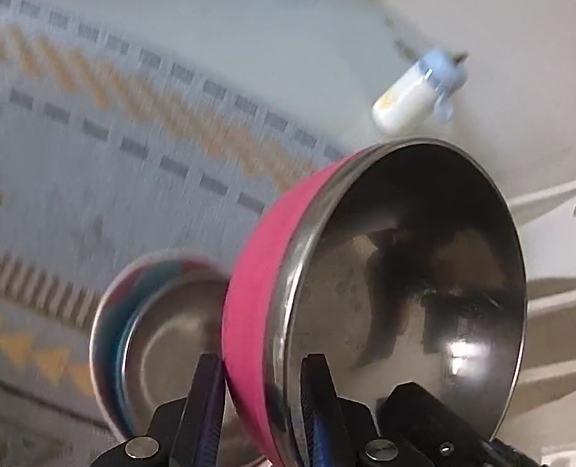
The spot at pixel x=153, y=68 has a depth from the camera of 0.424 meters.
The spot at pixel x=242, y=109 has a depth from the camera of 0.464 meters.
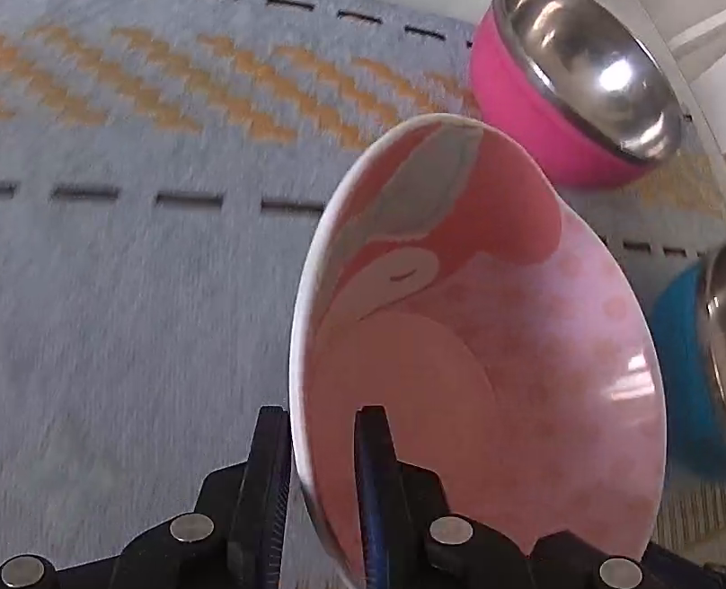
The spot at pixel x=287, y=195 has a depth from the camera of 0.218 meters.
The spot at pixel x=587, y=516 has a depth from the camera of 0.162 meters.
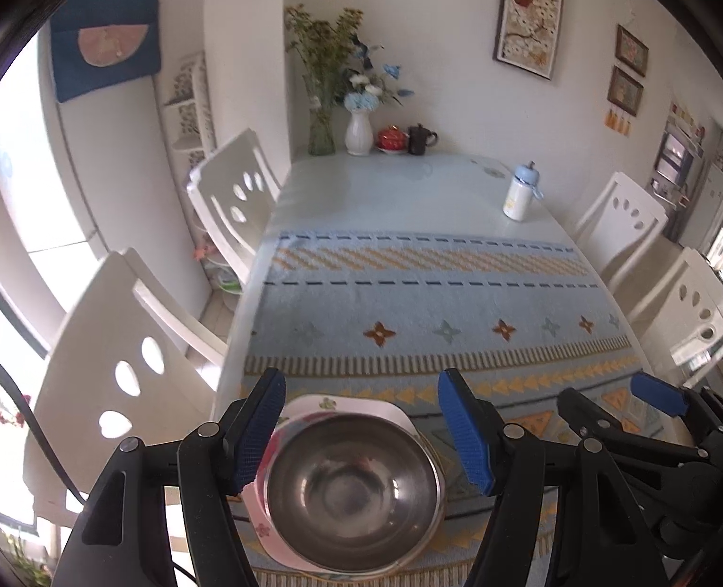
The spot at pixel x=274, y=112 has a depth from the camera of 0.716 meters.
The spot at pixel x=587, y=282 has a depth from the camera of 0.519 meters.
